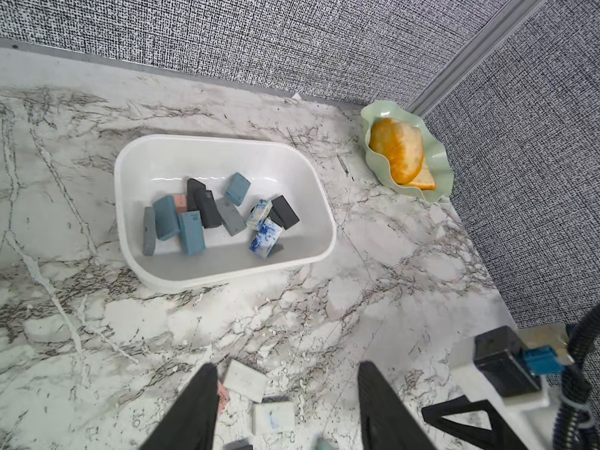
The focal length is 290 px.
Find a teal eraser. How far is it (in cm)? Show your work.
Position in the image: (193, 242)
Opposite edges: (188, 211), (194, 253)
Size in the image = √((194 − 188)² + (253 − 211)²) = 42 px
True size ≈ 4.5 cm
Depth = focal length × true size / size in the image = 290 × 4.5 / 42 = 31.1 cm
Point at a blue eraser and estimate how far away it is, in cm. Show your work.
Position in the image: (167, 224)
Opposite edges: (162, 197), (169, 238)
Size in the image = √((169 − 162)² + (238 − 197)²) = 42 px
True size ≈ 4.6 cm
Depth = focal length × true size / size in the image = 290 × 4.6 / 42 = 31.8 cm
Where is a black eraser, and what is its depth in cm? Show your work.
Position in the image: (281, 208)
Opposite edges: (273, 199), (292, 226)
Size in the image = √((292 − 273)² + (226 − 199)²) = 33 px
True size ≈ 4.4 cm
Depth = focal length × true size / size in the image = 290 × 4.4 / 33 = 38.7 cm
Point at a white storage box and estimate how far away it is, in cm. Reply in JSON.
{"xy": [155, 165], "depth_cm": 33.6}
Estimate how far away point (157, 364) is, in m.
0.27
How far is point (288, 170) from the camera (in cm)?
41.2
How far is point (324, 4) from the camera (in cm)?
47.7
